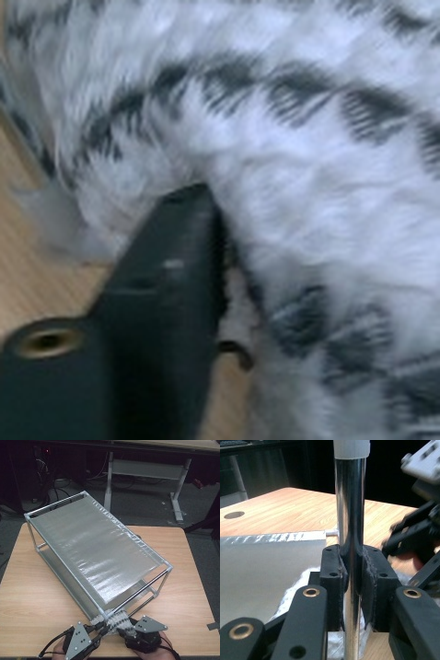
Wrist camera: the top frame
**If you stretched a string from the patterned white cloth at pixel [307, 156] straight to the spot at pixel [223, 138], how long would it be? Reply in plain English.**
Estimated: 1.2 cm.

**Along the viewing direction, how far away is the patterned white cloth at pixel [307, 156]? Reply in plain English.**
The camera is 8.4 cm from the patterned white cloth at pixel [307, 156].

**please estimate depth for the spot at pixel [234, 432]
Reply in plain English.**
Looks like 11.3 cm.

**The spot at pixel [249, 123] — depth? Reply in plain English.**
Roughly 8.7 cm.

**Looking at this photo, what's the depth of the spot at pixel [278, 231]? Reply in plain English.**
Its depth is about 8.4 cm.

